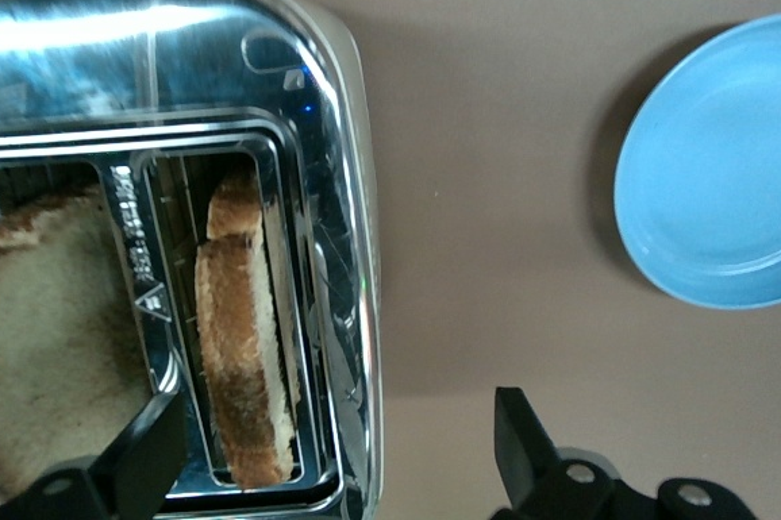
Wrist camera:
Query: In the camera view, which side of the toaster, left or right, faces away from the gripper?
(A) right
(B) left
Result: B
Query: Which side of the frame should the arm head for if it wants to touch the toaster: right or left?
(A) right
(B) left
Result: B
